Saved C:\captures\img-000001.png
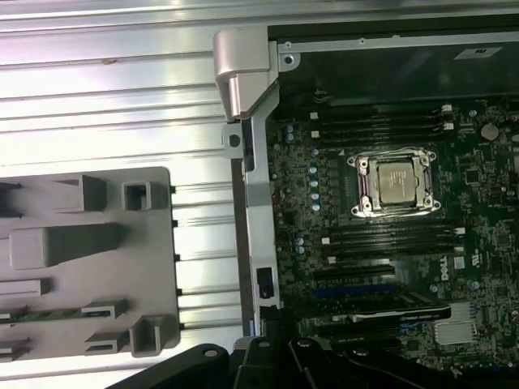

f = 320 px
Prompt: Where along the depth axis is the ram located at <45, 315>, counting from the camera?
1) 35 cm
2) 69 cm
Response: 1

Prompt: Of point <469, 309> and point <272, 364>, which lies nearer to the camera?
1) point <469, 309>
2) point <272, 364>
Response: 2

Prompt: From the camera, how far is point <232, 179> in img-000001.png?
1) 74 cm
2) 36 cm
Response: 2

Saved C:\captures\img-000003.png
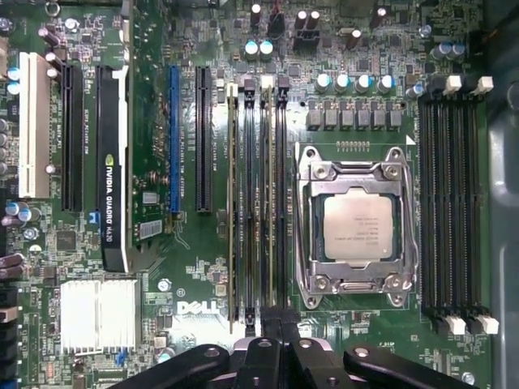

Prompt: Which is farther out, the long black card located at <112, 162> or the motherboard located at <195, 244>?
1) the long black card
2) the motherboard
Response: 2

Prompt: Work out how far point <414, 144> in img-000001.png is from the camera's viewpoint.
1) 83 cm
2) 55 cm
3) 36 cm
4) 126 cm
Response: 3

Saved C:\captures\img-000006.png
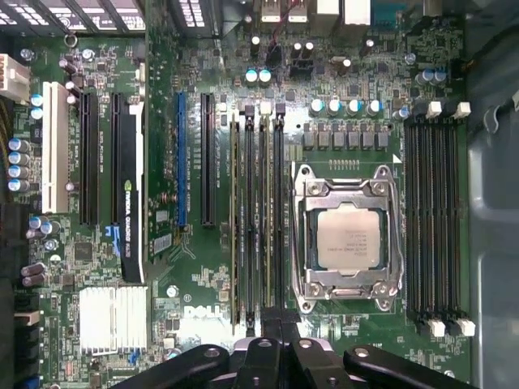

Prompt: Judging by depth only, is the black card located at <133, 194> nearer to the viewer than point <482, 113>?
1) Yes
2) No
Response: 1

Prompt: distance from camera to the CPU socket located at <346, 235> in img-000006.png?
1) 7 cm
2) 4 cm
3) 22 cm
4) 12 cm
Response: 3

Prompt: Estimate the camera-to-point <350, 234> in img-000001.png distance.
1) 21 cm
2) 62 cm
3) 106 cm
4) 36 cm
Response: 4

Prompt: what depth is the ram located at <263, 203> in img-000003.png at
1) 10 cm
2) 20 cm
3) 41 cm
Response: 2

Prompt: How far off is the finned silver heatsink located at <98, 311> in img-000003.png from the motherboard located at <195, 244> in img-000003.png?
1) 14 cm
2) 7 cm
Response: 2

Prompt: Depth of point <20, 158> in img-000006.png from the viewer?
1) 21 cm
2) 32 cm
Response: 1

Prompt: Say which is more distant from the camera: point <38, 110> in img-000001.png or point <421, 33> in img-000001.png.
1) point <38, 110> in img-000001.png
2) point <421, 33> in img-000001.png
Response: 1

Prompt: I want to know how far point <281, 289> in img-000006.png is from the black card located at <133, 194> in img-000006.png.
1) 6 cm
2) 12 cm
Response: 2

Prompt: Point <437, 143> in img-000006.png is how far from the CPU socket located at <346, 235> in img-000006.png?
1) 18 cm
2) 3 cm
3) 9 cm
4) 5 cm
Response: 3

